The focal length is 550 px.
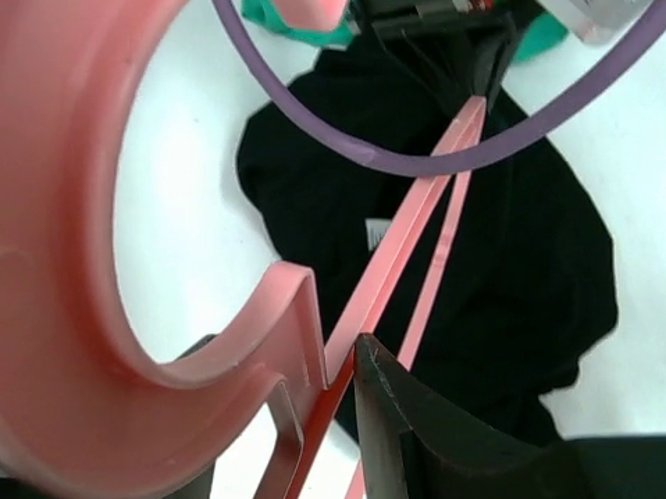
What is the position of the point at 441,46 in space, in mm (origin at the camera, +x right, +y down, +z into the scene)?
(54, -102, 283)

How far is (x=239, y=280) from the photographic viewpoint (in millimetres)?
447

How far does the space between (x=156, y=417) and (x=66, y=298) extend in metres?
0.02

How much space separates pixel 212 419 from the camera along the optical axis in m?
0.09

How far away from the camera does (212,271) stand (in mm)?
447

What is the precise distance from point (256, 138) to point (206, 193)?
6.6 cm

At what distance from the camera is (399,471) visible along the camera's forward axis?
7.0 cm

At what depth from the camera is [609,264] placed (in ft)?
1.53

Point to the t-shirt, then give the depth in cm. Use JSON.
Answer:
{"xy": [516, 287], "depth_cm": 42.4}

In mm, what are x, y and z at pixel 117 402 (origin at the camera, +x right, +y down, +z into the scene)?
(-26, 18, 64)

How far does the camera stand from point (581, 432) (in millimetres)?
434

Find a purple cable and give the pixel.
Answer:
[447,161]

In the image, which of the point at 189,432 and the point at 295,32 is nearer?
the point at 189,432

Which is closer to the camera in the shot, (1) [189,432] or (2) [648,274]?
(1) [189,432]

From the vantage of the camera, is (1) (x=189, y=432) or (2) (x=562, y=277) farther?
(2) (x=562, y=277)

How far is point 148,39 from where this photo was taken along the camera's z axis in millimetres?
66

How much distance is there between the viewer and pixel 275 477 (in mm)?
127

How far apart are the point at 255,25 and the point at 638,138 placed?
0.39 metres

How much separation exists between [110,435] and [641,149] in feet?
1.93
